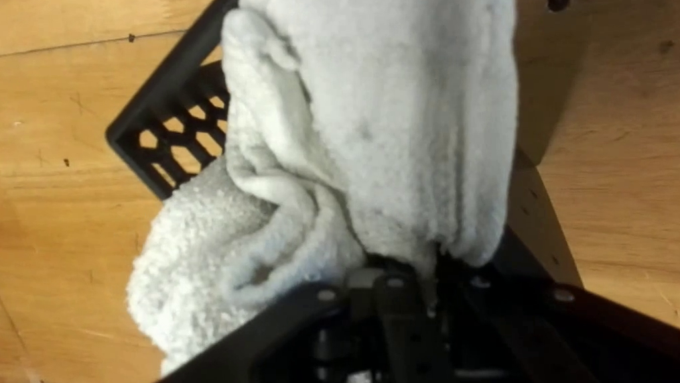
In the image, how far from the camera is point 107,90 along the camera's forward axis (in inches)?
12.09

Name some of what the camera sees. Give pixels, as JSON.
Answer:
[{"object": "towel", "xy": [386, 98]}]

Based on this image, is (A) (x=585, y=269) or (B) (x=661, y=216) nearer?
(B) (x=661, y=216)

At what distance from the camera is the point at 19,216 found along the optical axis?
381 mm

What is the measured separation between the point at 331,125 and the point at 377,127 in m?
0.014

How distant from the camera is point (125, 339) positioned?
0.409 metres

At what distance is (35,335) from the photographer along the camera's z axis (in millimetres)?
444

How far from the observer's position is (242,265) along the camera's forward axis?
13.1 cm

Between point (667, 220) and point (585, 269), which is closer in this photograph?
point (667, 220)

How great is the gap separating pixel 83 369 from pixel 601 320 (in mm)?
466

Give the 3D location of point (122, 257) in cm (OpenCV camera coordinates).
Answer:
(-16.5, 5.1, 36.8)

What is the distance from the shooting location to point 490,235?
138 mm

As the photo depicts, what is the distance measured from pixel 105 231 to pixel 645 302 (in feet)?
1.157

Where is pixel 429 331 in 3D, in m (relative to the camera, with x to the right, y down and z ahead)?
(0.018, 0.028, 0.101)

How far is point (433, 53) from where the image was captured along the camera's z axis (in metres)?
0.134

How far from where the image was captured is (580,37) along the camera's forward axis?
8.87 inches

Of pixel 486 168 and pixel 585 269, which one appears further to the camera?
pixel 585 269

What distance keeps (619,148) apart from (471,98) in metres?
0.144
